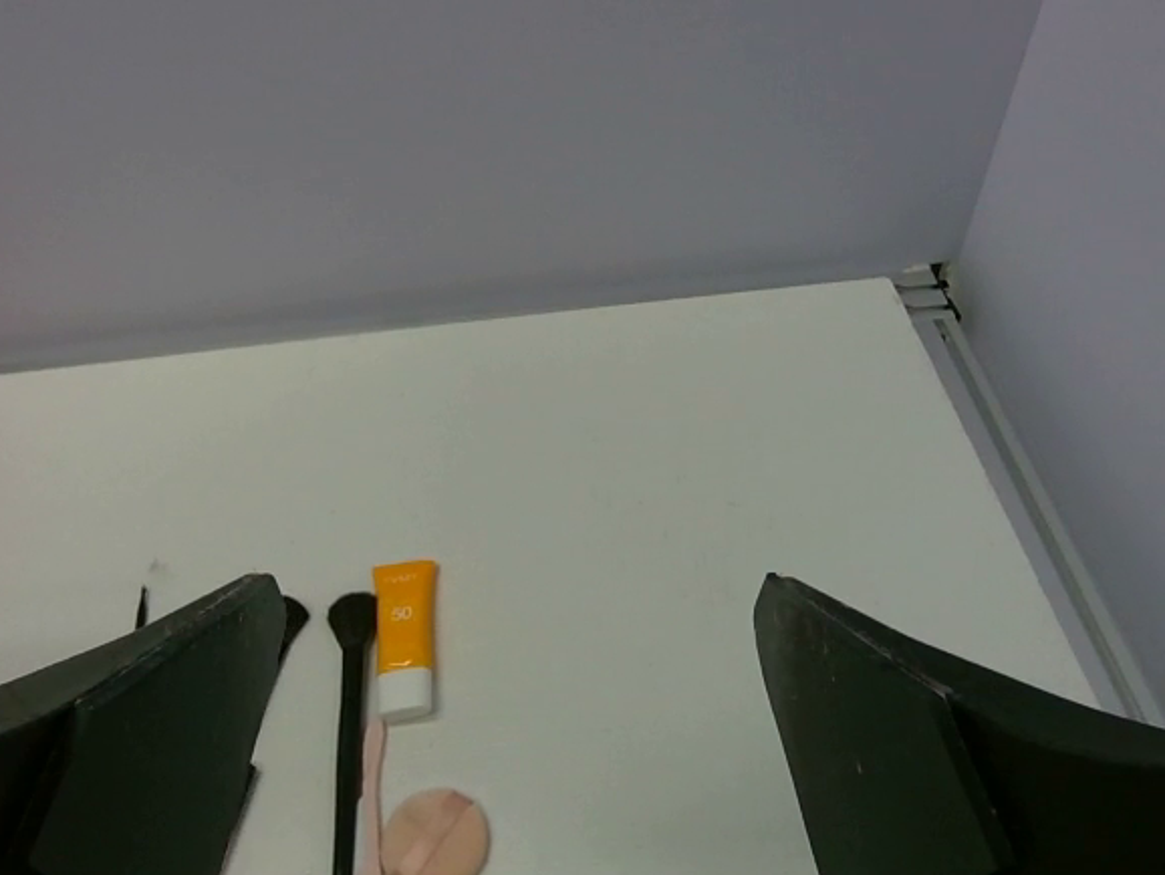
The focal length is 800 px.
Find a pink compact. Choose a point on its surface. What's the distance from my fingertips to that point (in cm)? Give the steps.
Where the fingertips would meet: at (513, 592), depth ≈ 14.9 cm
Pink compact: at (436, 845), depth ≈ 43.4 cm
Ahead = object depth − fingertip depth = 43.4 − 14.9 = 28.5 cm
Right of the fingertips ≈ -4.2 cm
Down from the fingertips ≈ 17.9 cm
Total distance = √(ahead² + right² + down²) = √(28.5² + (-4.2)² + 17.9²) = 33.9 cm
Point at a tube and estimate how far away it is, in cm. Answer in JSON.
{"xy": [404, 636], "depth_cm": 51.2}
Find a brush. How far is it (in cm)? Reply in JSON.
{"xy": [351, 726], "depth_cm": 48.6}
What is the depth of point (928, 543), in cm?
51.8
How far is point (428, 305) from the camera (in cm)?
76.4
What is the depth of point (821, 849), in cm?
11.5
